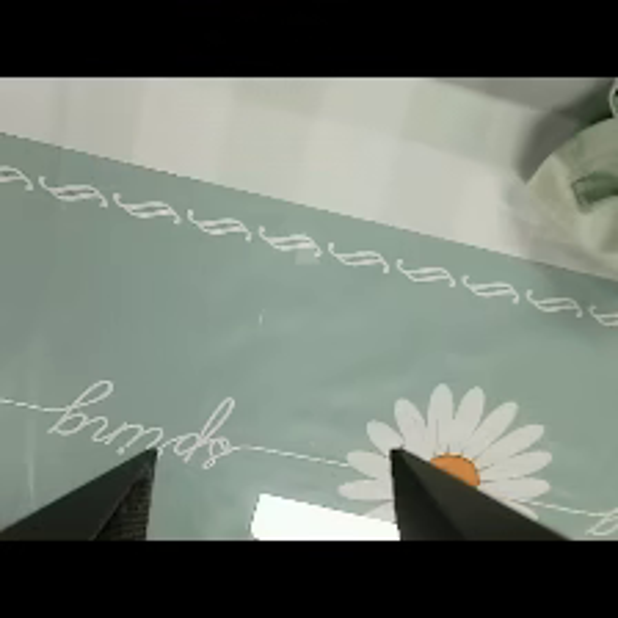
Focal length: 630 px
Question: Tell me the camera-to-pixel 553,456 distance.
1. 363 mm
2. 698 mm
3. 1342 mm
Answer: 1

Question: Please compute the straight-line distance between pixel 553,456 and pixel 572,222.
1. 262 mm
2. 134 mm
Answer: 2

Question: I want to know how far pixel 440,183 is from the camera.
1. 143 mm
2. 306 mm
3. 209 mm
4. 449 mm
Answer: 2

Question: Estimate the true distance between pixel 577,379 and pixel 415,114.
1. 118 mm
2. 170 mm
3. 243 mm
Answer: 2

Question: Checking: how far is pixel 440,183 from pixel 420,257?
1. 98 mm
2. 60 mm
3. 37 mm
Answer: 3

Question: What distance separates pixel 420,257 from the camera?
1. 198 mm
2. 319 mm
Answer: 2

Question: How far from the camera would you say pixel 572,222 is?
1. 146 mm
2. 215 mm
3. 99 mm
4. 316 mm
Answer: 4

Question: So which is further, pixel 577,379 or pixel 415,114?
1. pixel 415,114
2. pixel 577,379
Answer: 2

